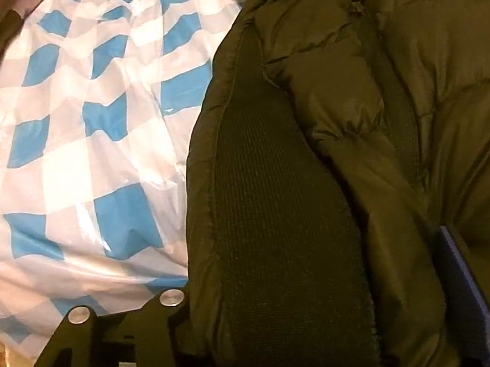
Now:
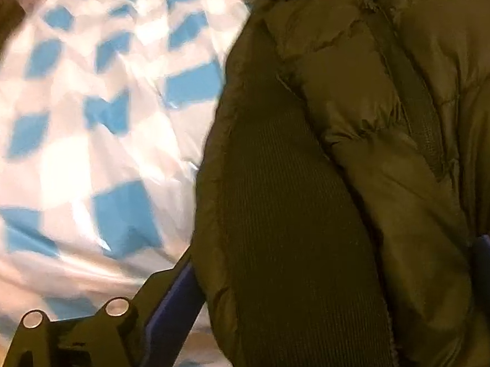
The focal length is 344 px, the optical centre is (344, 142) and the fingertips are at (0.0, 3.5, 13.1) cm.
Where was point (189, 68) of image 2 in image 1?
[183, 72]
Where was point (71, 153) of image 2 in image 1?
[71, 159]
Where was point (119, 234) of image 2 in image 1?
[120, 235]
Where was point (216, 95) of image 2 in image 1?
[205, 90]
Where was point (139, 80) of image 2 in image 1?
[135, 84]
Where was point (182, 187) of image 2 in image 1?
[178, 189]
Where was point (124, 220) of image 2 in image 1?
[124, 222]
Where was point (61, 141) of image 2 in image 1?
[61, 147]
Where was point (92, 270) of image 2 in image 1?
[95, 271]
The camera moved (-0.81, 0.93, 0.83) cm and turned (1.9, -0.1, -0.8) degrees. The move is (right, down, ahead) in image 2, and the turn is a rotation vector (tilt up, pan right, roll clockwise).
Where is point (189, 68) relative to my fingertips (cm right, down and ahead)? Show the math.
Same point in image 1: (183, 72)
Lens distortion: too large to triangulate
Depth by eye ≈ 29.3 cm
Right of the camera ≈ -14.5 cm
Down from the camera ≈ -6.9 cm
From the fingertips = (right, down, depth) - fingertips = (-14.5, -6.9, 29.3) - (0.0, 3.5, 13.1) = (-14.5, -10.4, 16.2) cm
If I closed now, would that point be between the fingertips? no
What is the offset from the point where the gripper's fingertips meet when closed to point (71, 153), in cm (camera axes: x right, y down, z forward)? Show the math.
Same point in image 1: (71, 159)
Lens distortion: large, but it mostly cancels out here
Corrected for the turn = (71, 159) rotated by (-1.9, 0.1, 0.8) degrees = (71, 167)
Shift in y = 167 - 153 = 14 px
Pixels from centre = 167 - 142 = 25 px
Depth = (focal length · move down - pixels from centre · move ahead) / shift = (344 · 0.93 - 25 · 0.83) / 14 = (319.92 - 20.75) / 14 = 299.17 / 14 = 21.4 cm
Right of the camera ≈ -22.3 cm
Down from the camera ≈ 0.9 cm
From the fingertips = (right, down, depth) - fingertips = (-22.3, 0.9, 21.4) - (0.0, 3.5, 13.1) = (-22.3, -2.6, 8.3) cm
If I closed now, would that point be between the fingertips? no
